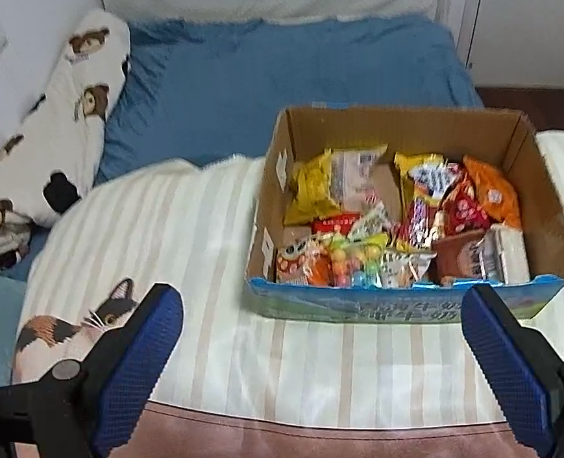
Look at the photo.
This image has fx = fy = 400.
Tell me the distance from the camera to the point at x=228, y=124. A rough figure will do.
roughly 1188 millimetres
Tell me the distance from the camera to the point at x=516, y=310. A rough figure will do.
roughly 389 millimetres
Tell me the distance from the camera to the point at x=222, y=423. A rough figure will do.
roughly 401 millimetres
Tell me the distance from the camera to the point at x=418, y=142. A rough figure will do.
roughly 518 millimetres
Tell me the distance from the camera to the point at x=376, y=335. A rough figure will do.
roughly 438 millimetres
Tell me the distance from the camera to the point at x=125, y=396. A rough figure will do.
roughly 83 millimetres
camera to the point at x=524, y=409 distance pls
A rough figure will do.
roughly 65 millimetres
Roughly how far is the point at x=524, y=409 from the point at x=125, y=396 in the actual scene? A rough figure will do.
roughly 87 millimetres
